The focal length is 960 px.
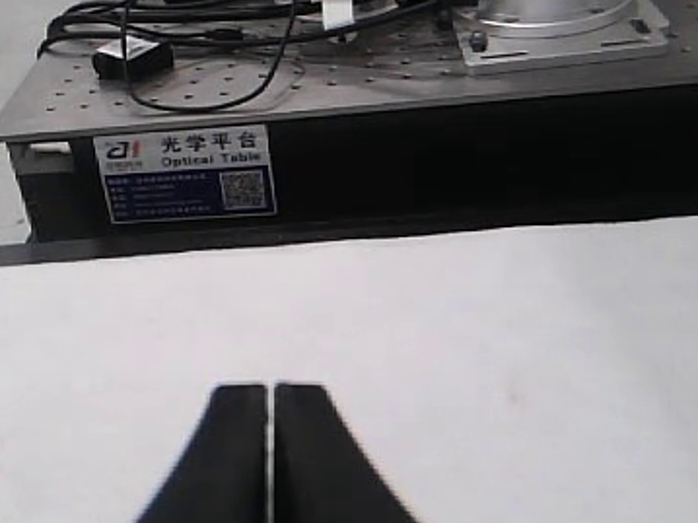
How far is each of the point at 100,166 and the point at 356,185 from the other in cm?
16.7

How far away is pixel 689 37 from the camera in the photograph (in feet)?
2.077

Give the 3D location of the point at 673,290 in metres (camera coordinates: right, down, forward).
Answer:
(0.164, 0.014, 0.512)

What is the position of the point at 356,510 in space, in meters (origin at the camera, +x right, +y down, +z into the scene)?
(0.001, 0.022, 0.088)

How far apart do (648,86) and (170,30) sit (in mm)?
332

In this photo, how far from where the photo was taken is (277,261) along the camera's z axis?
562 millimetres

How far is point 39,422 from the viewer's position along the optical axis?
0.467 m

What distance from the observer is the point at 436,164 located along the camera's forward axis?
0.614 metres

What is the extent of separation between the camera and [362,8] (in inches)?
26.63

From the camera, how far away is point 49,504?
424mm

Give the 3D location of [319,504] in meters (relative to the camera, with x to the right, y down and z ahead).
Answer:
(-0.003, 0.022, 0.088)

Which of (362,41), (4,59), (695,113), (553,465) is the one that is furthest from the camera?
(4,59)

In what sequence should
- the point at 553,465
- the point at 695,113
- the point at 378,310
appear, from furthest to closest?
the point at 695,113 → the point at 378,310 → the point at 553,465

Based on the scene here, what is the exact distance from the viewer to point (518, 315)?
504 mm

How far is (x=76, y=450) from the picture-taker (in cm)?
44.9

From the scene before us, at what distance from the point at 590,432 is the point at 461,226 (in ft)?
0.585

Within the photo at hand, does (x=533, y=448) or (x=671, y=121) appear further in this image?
(x=671, y=121)

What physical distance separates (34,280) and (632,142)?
37.5 centimetres

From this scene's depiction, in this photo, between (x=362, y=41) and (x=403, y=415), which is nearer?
(x=403, y=415)

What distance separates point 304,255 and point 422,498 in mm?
190

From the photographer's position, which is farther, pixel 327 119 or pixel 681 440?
pixel 327 119

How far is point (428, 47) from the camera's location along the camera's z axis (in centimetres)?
65.8

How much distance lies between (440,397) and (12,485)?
0.658 feet
